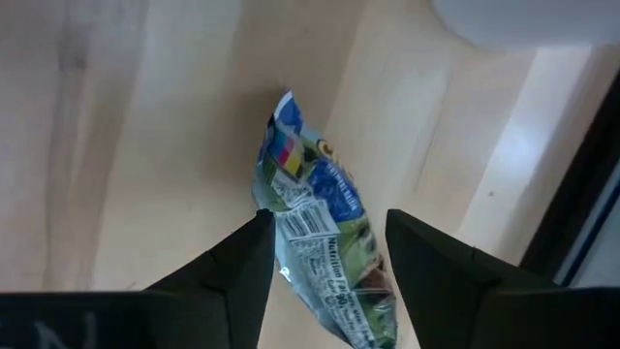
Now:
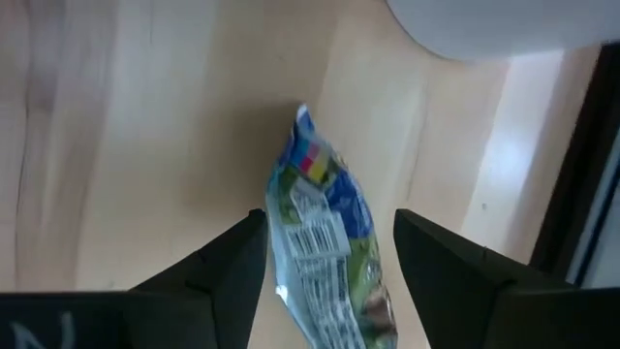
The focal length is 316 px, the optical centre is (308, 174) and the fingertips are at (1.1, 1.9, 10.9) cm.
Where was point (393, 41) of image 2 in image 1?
[422, 24]
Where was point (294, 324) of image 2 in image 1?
[297, 298]
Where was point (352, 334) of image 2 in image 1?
[350, 304]
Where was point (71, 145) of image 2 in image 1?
[102, 105]
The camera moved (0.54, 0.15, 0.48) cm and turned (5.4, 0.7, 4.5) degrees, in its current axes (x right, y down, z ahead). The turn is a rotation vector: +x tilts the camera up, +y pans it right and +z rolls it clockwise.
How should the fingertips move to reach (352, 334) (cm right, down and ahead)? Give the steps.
Match in image 1: (350, 304)
Lens distortion: small
Without the rotation = (350, 304) rotated by (-5.4, -0.7, -4.5) degrees = (360, 336)
Parallax in x = 360 - 352 = 8 px, too small to triangulate
Estimated depth ≈ 11.2 cm
Right of the camera = (x - centre x) · depth / focal length = (352 - 308) · 11.2 / 316 = 1.6 cm
Down from the camera = (y - centre y) · depth / focal length = (334 - 174) · 11.2 / 316 = 5.7 cm
From the fingertips = (right, down, depth) - fingertips = (1.6, 5.7, 11.2) - (1.1, 1.9, 10.9) = (0.5, 3.8, 0.3) cm
Would the fingertips close on that exact spot? no
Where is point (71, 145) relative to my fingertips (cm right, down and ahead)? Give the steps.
Match in image 1: (102, 105)
Lens distortion: small
Without the rotation = (102, 105) rotated by (-5.4, -0.7, -4.5) degrees = (96, 152)
Parallax in x = 96 - 71 = 25 px
Pixels from centre = 96 - 308 = -212 px
Depth = (focal length · move right - pixels from centre · move ahead) / parallax = (316 · 0.54 - (-212) · 0.48) / 25 = (170.64 - (-101.76)) / 25 = 272.4 / 25 = 10.9 cm
Right of the camera = (x - centre x) · depth / focal length = (71 - 308) · 10.9 / 316 = -8.2 cm
Down from the camera = (y - centre y) · depth / focal length = (145 - 174) · 10.9 / 316 = -1.0 cm
From the fingertips = (right, down, depth) - fingertips = (-8.2, -1.0, 10.9) - (1.1, 1.9, 10.9) = (-9.3, -2.9, 0.0) cm
Would the fingertips close on that exact spot? no
